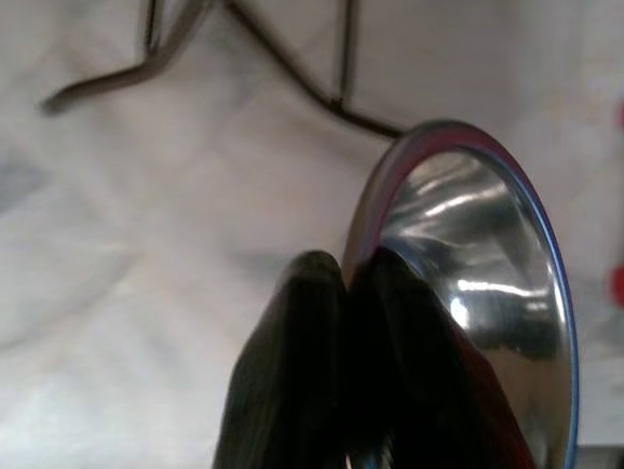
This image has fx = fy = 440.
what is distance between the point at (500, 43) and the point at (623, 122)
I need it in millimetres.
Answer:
Looks like 255 millimetres.
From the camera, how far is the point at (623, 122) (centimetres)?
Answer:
76.1 centimetres or so.
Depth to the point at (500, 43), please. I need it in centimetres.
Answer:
76.5 centimetres, roughly.
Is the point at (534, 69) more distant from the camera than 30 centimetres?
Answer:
yes
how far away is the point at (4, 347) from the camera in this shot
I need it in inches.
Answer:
Around 25.5 inches.
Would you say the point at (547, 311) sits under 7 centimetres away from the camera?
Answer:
no
